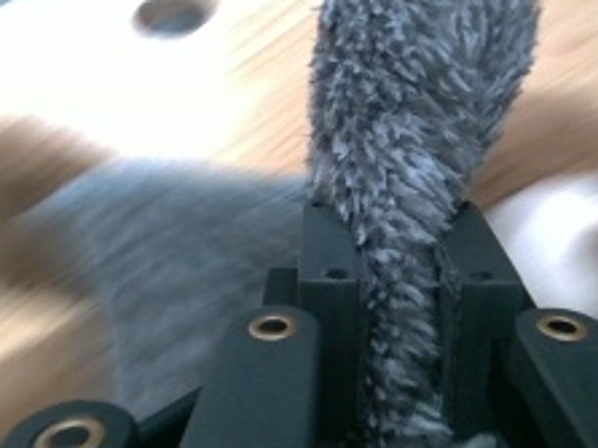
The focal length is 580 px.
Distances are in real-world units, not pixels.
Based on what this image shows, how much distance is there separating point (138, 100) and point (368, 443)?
10.66 inches

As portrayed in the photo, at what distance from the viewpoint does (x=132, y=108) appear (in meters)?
0.32

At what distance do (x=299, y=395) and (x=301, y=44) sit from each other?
0.29 meters

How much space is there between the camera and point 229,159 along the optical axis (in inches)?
11.33

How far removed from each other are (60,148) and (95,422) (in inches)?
10.48

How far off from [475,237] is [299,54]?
25.3 cm

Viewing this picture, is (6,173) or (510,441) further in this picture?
(6,173)

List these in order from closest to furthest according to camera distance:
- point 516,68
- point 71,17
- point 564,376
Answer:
point 564,376
point 516,68
point 71,17

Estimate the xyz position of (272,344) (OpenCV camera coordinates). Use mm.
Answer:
(-3, 15, 74)

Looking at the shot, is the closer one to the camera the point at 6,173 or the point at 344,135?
the point at 344,135

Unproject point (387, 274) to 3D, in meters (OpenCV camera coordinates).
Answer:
(0.014, 0.008, 0.093)

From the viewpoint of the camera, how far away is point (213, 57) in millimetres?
335

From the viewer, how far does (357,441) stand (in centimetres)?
8.8

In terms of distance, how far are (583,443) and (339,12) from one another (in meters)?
0.08

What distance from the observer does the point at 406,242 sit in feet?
0.31

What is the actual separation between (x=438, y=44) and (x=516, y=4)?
18 millimetres

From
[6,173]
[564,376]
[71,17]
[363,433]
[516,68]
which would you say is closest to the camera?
[564,376]

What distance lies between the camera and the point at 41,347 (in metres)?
0.24

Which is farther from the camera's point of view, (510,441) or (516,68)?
(516,68)

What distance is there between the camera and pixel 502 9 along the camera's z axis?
0.10 meters

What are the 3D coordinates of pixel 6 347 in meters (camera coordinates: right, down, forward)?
(-0.117, 0.050, 0.242)

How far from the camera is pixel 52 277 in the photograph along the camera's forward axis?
0.26 meters

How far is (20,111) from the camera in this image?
0.33 metres
